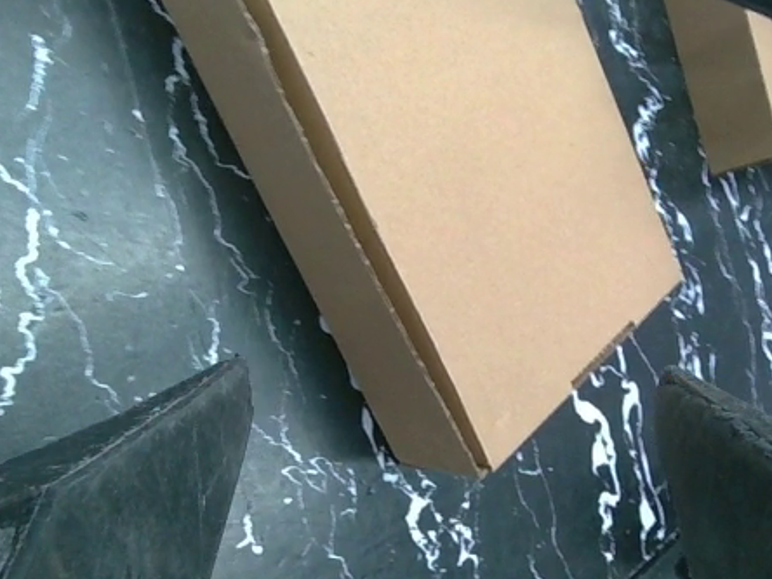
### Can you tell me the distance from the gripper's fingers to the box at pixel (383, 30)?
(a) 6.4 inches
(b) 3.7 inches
a

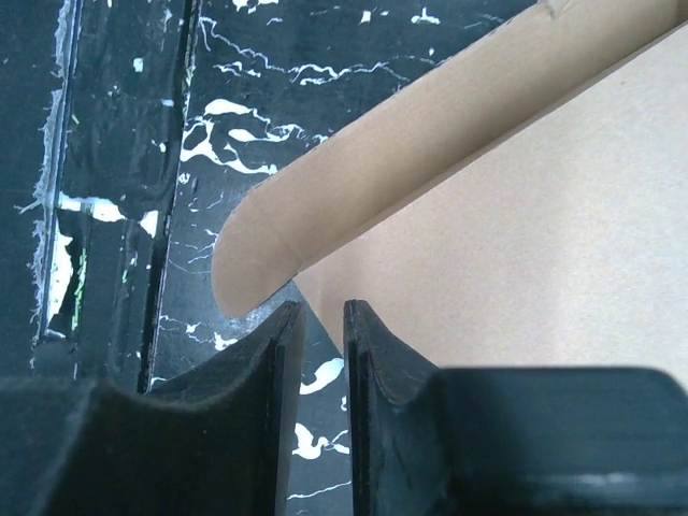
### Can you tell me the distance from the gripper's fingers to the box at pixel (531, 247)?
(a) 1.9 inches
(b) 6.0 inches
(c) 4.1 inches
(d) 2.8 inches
c

